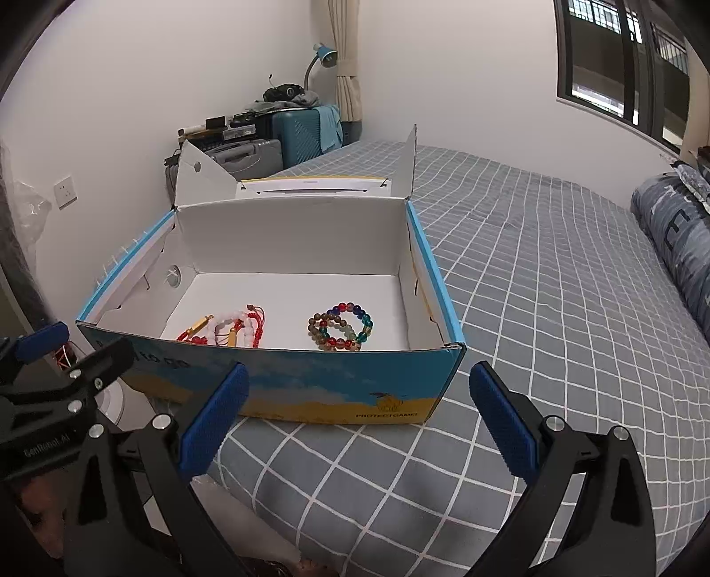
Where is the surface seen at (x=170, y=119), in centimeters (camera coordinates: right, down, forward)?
(-73.3, -64.7, 69.3)

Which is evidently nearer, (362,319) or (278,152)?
(362,319)

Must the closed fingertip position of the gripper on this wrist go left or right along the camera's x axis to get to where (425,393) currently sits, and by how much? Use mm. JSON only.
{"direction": "right", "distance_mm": 45}

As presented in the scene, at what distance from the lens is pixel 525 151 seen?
0.94 metres

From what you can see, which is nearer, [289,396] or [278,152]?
[289,396]

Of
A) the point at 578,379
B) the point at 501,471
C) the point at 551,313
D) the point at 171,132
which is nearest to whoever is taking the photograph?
the point at 501,471

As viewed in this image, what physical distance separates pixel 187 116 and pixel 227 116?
7.95 inches

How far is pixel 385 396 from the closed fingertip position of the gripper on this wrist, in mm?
74

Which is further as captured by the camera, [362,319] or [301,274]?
[301,274]

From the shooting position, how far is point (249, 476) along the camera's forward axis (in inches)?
7.02

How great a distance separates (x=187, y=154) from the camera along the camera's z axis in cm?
33.3

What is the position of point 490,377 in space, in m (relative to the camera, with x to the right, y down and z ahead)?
(0.048, 0.034, 0.091)

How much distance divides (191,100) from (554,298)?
4.279 ft

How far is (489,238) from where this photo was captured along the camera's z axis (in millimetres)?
545

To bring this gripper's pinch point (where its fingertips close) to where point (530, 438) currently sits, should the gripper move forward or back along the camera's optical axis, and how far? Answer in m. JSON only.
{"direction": "back", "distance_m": 0.070}

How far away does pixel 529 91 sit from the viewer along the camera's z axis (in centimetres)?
77.1

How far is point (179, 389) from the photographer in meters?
0.20

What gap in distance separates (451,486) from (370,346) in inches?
6.79

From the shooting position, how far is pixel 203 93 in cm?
75.2

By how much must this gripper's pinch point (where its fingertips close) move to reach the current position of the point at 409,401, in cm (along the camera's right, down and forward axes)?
(3.5, 4.9, 6.6)

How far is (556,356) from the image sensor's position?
0.27 metres

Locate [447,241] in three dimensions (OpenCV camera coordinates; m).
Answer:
(0.166, -0.094, 0.513)

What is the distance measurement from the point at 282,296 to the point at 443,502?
30.5 cm

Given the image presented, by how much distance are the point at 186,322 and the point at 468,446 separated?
0.36 metres

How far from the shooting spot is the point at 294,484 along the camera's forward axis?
0.17 metres

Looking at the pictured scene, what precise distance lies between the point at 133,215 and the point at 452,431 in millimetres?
1161

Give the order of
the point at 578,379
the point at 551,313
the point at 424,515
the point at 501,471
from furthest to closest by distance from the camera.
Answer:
the point at 551,313 > the point at 578,379 > the point at 501,471 > the point at 424,515
